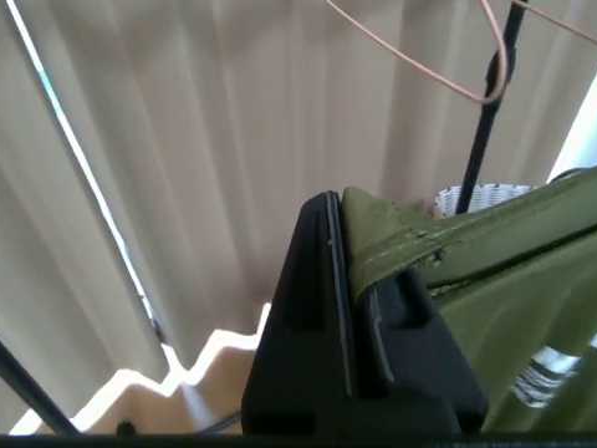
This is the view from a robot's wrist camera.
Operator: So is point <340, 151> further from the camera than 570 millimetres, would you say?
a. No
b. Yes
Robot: b
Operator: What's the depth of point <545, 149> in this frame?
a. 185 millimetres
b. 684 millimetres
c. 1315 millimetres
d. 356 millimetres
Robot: c
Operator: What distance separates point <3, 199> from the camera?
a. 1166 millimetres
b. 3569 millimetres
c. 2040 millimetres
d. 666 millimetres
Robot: d
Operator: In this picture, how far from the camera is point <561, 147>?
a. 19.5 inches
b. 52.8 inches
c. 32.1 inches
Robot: b
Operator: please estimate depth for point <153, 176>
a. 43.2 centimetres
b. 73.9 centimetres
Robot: b
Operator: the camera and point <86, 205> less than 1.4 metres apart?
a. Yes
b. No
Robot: a
